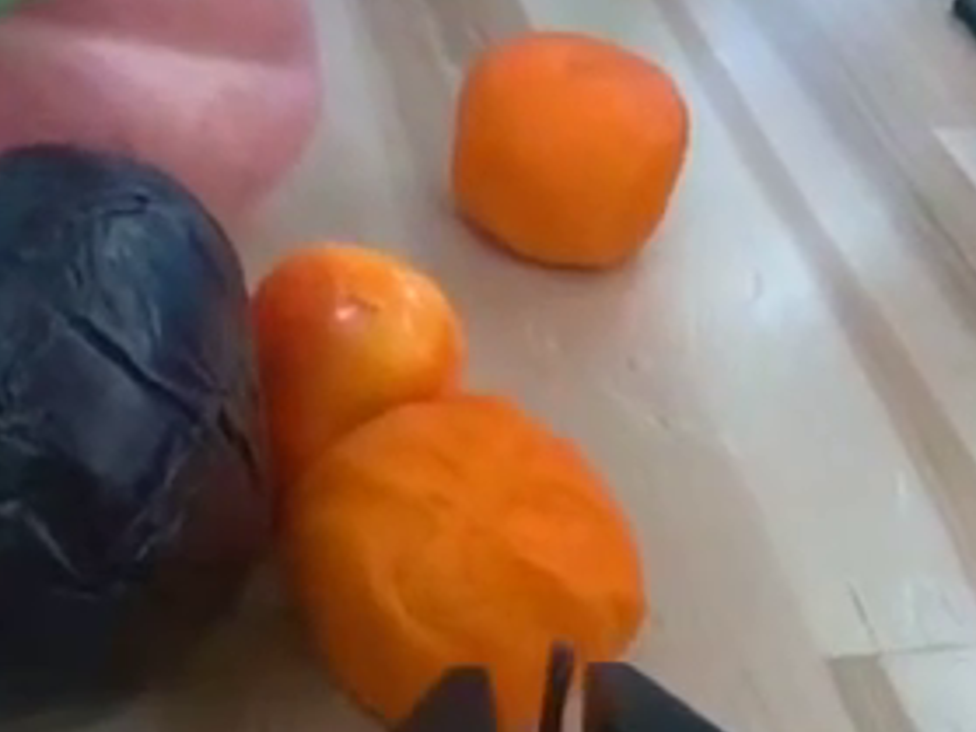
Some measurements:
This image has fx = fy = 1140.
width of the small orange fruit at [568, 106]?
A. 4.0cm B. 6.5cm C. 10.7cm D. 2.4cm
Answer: A
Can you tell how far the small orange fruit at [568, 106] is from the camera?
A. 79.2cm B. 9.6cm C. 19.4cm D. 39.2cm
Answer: C
